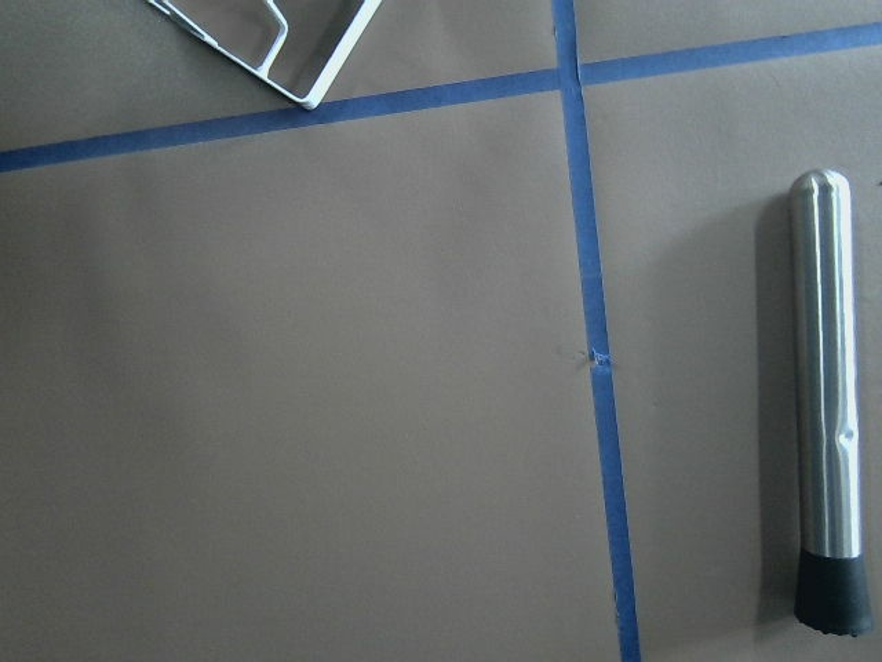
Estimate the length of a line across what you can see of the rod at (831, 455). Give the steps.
True size ≈ 20.6 cm
Edge pixels: (828, 170), (833, 633)
Size in pixels = √((833 − 828)² + (633 − 170)²) = 463 px
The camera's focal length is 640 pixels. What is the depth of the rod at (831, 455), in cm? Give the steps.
Depth = focal length × true size ÷ size in pixels = 640 × 20.6 ÷ 463 = 28.5 cm
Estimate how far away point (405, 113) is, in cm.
30.4
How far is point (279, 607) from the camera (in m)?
0.329
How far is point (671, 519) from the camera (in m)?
0.312
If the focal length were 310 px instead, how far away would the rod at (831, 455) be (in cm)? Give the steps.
Depth = focal length × true size ÷ size in pixels = 310 × 20.6 ÷ 463 = 13.8 cm
